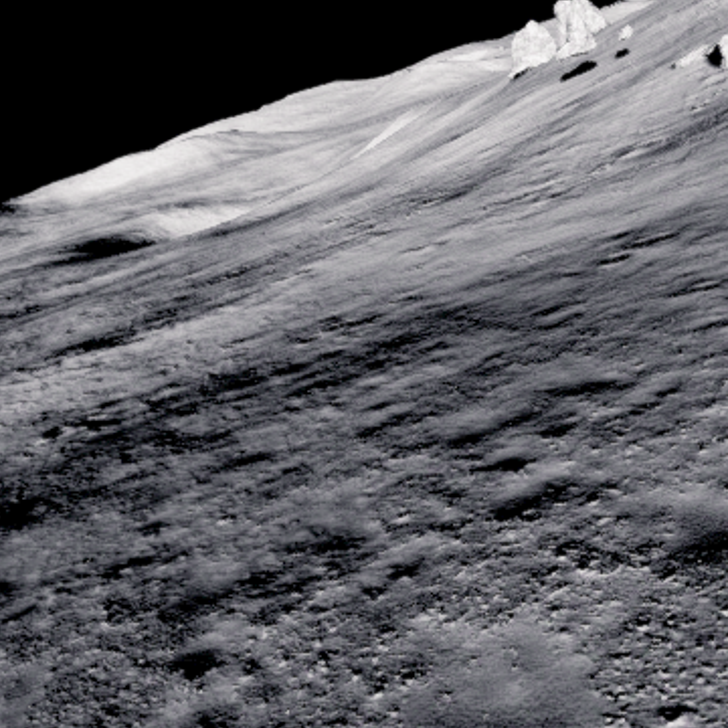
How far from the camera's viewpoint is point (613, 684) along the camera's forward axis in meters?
4.44

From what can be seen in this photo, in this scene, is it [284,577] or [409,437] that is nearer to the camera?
[284,577]

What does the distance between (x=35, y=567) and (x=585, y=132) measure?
31.5 m

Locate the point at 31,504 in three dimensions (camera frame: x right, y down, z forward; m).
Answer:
(-6.64, 2.87, 14.02)

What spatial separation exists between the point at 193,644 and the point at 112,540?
4100mm

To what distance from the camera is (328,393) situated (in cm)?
1365

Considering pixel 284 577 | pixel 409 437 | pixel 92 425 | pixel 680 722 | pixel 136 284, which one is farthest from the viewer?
pixel 136 284

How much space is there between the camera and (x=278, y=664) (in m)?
6.21

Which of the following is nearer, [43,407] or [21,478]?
[21,478]

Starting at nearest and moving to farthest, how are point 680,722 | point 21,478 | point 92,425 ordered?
1. point 680,722
2. point 21,478
3. point 92,425

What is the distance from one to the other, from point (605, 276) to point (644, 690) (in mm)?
10574

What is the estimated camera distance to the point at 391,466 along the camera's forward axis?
923 centimetres

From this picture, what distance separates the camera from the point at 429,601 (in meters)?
6.14

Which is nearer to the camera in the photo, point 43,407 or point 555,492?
point 555,492

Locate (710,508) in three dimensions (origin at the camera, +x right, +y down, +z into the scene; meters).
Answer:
(3.25, 1.35, 5.67)

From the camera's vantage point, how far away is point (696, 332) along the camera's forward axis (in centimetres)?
915

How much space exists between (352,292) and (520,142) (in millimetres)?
21777

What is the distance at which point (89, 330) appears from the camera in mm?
40186

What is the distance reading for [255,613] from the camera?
7160 mm

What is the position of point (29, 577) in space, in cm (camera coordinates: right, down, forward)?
(-500, 325, 1046)

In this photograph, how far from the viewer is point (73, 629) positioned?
27.4ft

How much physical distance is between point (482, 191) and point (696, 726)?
1199 inches

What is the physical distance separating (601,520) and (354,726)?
9.71 feet
